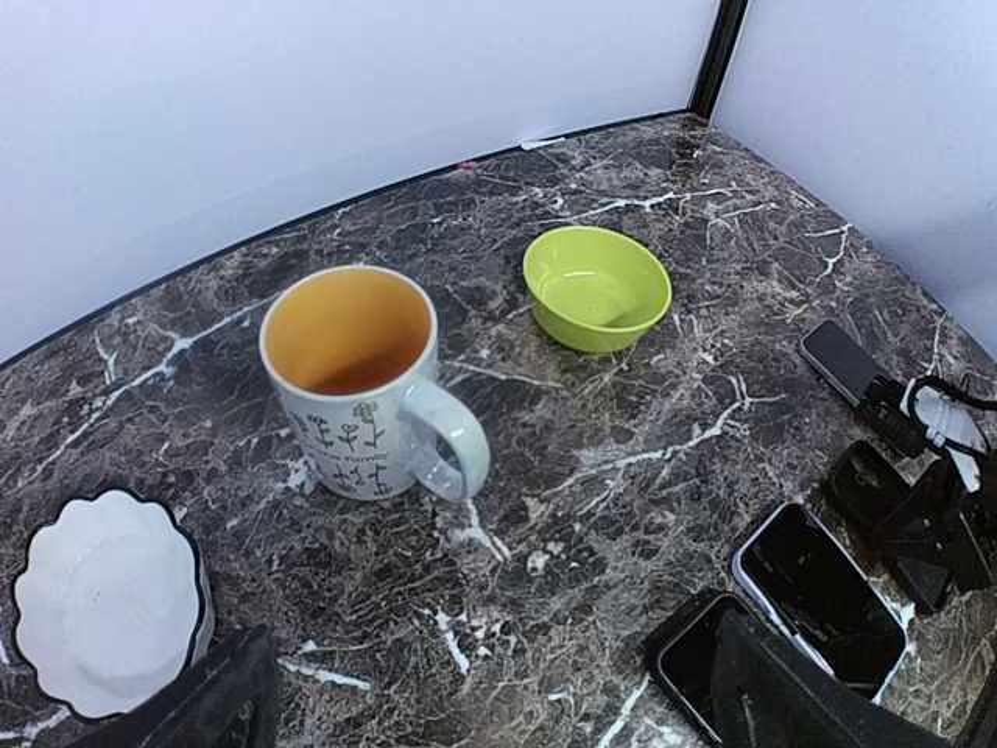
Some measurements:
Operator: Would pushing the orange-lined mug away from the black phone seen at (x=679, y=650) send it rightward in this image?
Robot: No.
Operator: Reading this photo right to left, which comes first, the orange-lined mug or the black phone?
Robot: The black phone.
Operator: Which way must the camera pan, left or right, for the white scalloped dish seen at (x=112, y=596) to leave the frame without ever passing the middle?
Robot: Right.
